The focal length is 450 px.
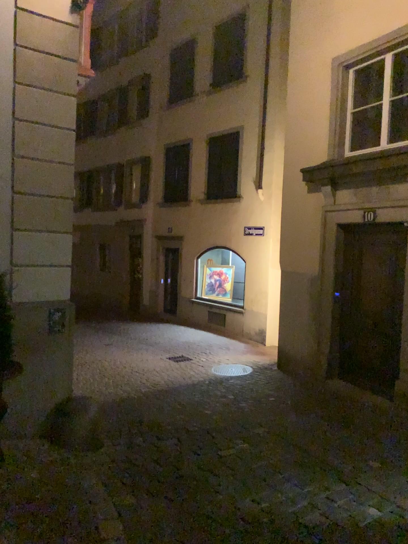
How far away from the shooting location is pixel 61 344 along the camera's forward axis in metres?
4.27

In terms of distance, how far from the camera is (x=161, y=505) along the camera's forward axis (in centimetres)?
318

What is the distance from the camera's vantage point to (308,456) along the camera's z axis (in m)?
4.05

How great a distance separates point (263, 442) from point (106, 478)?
62.0 inches

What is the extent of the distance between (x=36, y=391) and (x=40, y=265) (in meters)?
1.11

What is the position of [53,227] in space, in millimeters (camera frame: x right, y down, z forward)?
(-1379, -355, 4156)

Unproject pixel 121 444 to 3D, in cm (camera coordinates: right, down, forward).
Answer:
(-78, 168, 428)

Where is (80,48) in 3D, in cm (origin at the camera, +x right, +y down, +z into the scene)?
(-113, -200, 416)

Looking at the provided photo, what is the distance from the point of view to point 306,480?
362 centimetres

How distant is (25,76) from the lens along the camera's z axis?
3902mm

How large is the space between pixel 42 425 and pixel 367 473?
9.38 ft

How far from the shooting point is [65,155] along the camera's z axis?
164 inches

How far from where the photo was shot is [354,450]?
4.17 meters

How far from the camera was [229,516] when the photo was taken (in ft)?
10.1

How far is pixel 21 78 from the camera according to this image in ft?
12.7

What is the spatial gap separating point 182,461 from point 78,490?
38.1 inches
